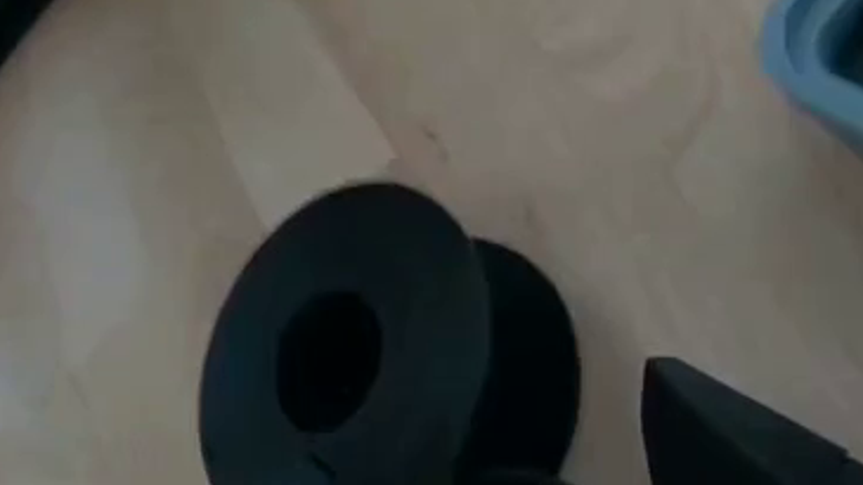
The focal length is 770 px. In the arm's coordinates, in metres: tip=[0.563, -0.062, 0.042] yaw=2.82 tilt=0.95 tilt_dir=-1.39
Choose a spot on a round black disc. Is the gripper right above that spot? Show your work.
Round black disc: at (518, 396)
Spot straight below the gripper: (640, 428)
Offset right in the image ≈ -0.013 m
Offset up in the image ≈ 0.004 m
Image right, in the arm's axes = (cos(yaw), sin(yaw)) = (cos(2.82), sin(2.82)) = (-0.949, 0.316)
Image up, in the arm's axes = (-sin(yaw), cos(yaw)) = (-0.316, -0.949)
Move = offset right · image right + offset up · image up = -0.013 · (-0.949, 0.316) + 0.004 · (-0.316, -0.949) = (0.011, -0.008) m
Target = tip + move = (0.563, -0.062) + (0.011, -0.008) = (0.574, -0.070) m
Distance to move = √(0.011² + (-0.008)²) = 0.014 m
Lined up (within 0.02 m)? 0.014 < 0.02, so yes
